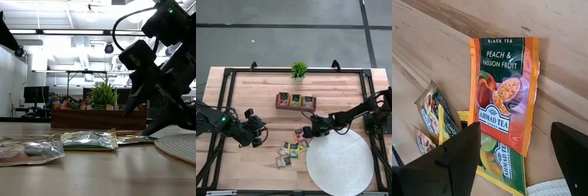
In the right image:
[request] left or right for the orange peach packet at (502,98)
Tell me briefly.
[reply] The lateral correction needed for the orange peach packet at (502,98) is to the left.
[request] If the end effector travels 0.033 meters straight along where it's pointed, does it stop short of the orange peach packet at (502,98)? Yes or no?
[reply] No
